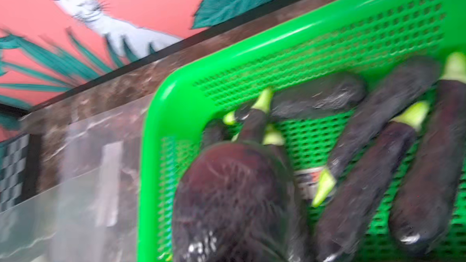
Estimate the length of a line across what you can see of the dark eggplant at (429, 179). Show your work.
True span ≈ 16.6 cm
Endpoints: (410, 255), (463, 54)
Span in pixels = √((463 − 410)² + (255 − 54)²) = 208 px
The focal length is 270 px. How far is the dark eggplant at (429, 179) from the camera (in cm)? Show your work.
Distance from the camera = focal length × true span ÷ span in pixels = 270 × 16.6 ÷ 208 = 21.5 cm
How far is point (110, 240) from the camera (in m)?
0.453
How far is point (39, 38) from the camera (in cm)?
49.5
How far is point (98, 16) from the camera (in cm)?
44.6
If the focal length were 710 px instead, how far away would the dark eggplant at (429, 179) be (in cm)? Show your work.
Distance from the camera = focal length × true span ÷ span in pixels = 710 × 16.6 ÷ 208 = 56.7 cm
